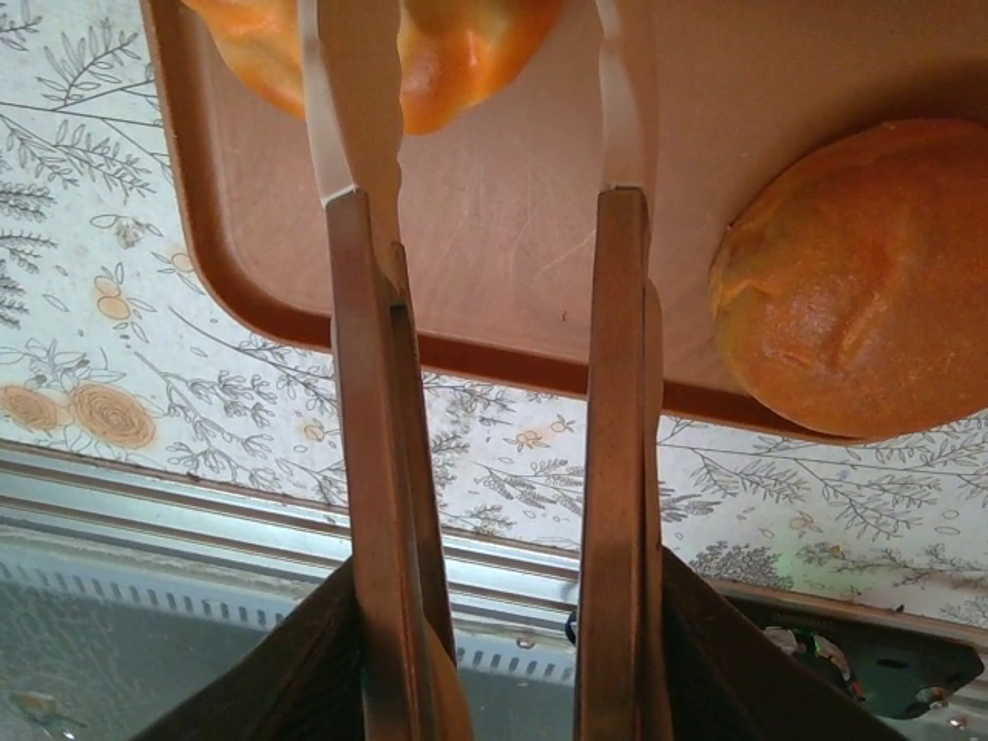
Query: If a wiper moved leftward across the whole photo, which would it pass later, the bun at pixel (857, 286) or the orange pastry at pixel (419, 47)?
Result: The orange pastry.
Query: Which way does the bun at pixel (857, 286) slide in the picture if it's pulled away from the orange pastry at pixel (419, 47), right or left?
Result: Right.
